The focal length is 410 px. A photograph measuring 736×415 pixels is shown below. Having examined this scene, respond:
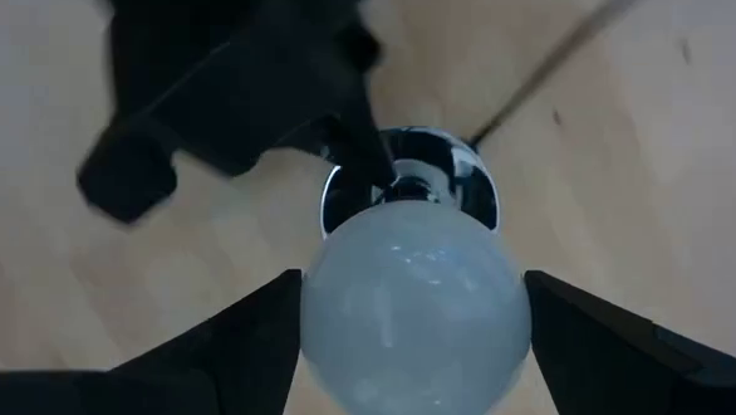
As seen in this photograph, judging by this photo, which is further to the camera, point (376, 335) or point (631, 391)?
point (376, 335)

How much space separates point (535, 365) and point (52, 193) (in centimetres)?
31.8

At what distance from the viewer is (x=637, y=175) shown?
0.217 meters

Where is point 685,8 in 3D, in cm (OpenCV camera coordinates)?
(15.9, -10.0, 20.1)

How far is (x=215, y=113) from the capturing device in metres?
0.095

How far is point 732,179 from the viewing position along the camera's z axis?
8.32 inches

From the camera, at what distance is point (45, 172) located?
0.840 feet

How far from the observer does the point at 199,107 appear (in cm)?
9.2

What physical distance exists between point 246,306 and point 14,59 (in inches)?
10.78

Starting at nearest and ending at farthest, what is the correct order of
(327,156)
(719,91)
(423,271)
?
(423,271) → (327,156) → (719,91)

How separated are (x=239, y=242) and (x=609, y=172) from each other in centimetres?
21.5

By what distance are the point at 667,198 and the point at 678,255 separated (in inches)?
1.32

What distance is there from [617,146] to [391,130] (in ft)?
0.398

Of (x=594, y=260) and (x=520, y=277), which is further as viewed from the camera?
(x=594, y=260)

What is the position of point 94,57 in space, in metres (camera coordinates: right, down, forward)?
(-0.161, -0.088, 0.241)

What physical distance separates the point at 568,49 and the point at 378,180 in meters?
0.121

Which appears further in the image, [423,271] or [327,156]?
[327,156]

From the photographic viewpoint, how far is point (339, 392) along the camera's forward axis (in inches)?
3.77

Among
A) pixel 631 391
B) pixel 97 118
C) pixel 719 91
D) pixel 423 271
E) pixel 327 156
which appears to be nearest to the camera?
pixel 631 391

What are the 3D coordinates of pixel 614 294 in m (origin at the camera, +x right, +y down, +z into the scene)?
(0.141, 0.050, 0.228)

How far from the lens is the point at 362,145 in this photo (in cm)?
18.3

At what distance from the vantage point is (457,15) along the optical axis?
0.214m

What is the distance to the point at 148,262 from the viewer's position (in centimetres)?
25.7
